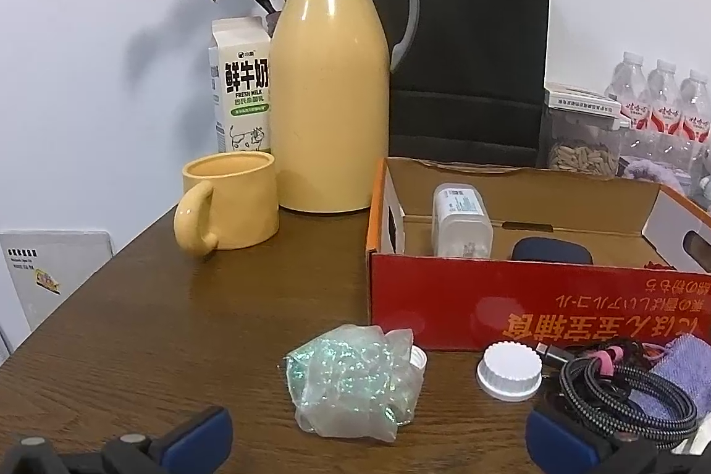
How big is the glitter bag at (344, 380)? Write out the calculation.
Real size ≈ 6.7 cm
Edge pixels: (285, 376), (421, 387)
Apparent size = √((421 - 285)² + (387 - 376)²) = 136 px
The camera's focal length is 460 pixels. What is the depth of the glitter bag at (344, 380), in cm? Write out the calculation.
Depth = focal length × real size / apparent size = 460 × 6.7 / 136 = 22.7 cm
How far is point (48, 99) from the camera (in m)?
0.717
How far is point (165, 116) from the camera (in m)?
0.729
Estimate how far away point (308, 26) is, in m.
0.416
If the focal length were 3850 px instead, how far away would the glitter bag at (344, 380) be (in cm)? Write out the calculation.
Depth = focal length × real size / apparent size = 3850 × 6.7 / 136 = 189.7 cm
